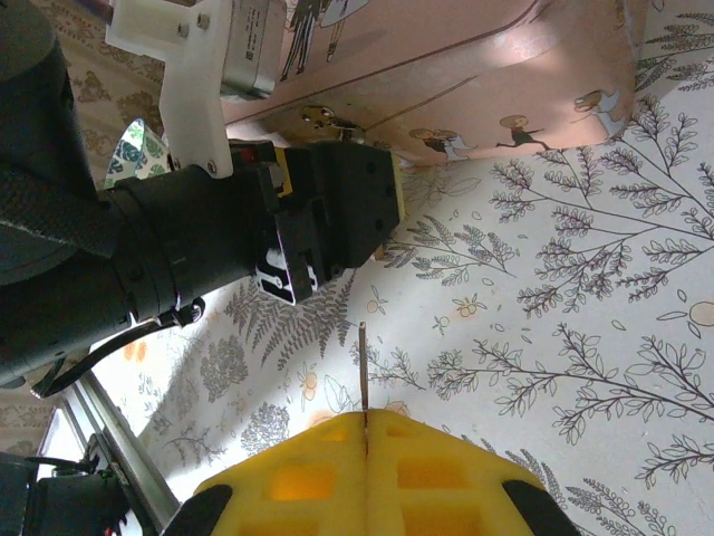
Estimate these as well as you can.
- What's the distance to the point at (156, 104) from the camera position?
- Roughly 69.9 cm from the viewpoint.
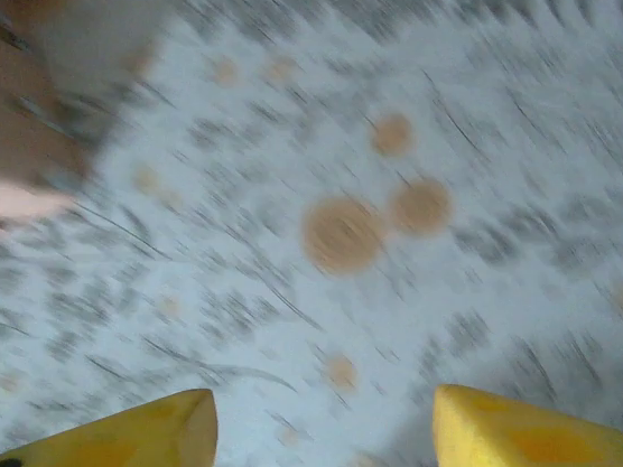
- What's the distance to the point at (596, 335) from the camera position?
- Roughly 19.9 cm from the viewpoint.
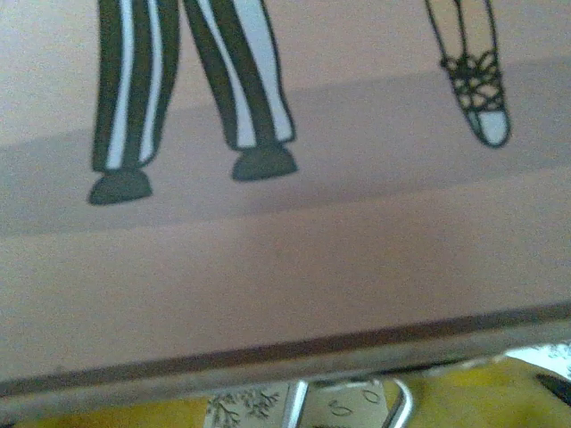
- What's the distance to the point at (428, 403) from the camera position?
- Roughly 6.3 cm from the viewpoint.
